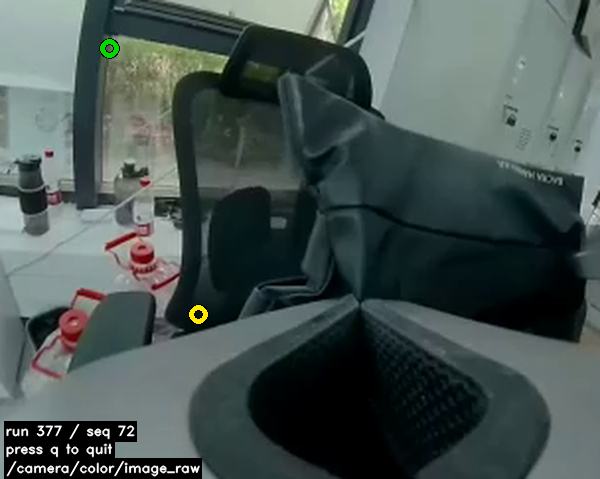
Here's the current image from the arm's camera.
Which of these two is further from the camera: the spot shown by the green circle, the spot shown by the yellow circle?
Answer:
The spot shown by the green circle.
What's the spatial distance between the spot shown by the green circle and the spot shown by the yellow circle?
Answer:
87.7 cm.
